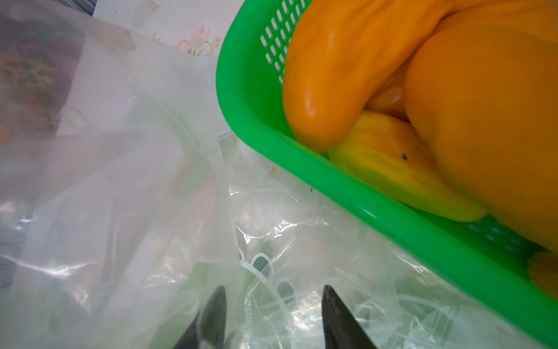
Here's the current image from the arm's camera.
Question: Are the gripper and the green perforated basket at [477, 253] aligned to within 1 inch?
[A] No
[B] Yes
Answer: [A] No

